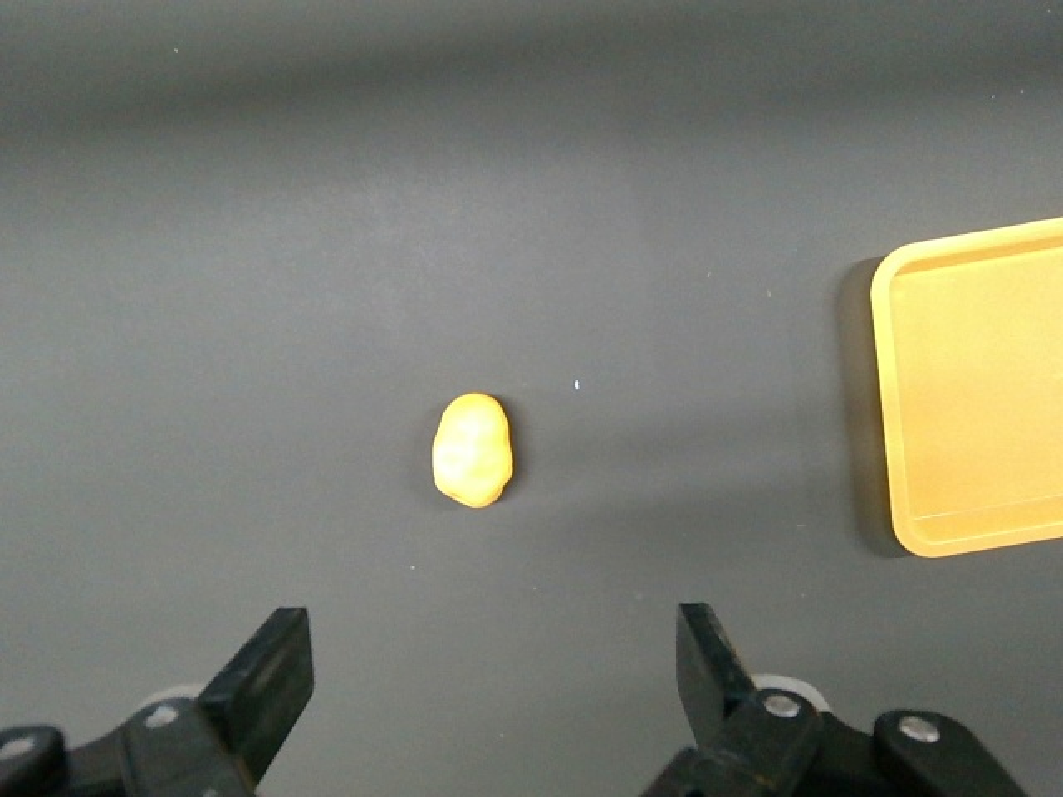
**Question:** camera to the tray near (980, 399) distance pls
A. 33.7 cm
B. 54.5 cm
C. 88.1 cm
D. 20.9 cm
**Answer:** B

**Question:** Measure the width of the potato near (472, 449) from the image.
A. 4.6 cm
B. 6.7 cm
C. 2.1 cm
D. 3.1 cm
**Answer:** B

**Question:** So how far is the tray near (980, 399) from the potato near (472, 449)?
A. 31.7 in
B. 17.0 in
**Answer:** B

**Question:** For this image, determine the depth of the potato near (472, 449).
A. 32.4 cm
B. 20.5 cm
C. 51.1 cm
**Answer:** C

